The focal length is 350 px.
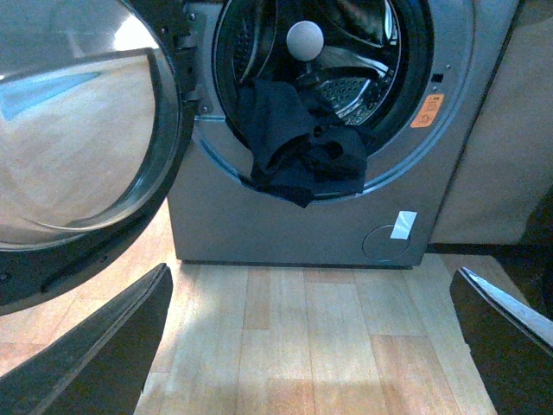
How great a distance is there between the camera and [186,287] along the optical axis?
32.62 inches

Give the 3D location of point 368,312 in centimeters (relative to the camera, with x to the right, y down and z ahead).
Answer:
(21.5, 23.2, 79.8)

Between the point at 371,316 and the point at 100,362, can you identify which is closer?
the point at 100,362

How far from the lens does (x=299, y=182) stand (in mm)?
683

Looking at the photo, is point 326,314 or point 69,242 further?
point 326,314

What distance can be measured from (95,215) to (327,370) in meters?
0.51

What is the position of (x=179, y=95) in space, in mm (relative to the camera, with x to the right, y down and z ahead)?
(-152, -184, 540)

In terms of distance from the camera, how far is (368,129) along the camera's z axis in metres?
0.70

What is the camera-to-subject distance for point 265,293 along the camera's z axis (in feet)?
2.72

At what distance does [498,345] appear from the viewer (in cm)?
8.1

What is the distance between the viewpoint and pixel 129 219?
0.50 meters

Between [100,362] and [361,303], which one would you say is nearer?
[100,362]

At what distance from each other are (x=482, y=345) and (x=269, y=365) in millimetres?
662

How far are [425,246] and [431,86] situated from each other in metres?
0.42

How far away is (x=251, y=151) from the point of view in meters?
0.70

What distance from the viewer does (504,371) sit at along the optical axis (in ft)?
0.26

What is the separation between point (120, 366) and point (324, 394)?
655 mm

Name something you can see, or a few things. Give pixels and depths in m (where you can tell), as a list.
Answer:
- washing machine (259,225)
- clothes (298,151): 0.639 m
- grey ball (304,39)
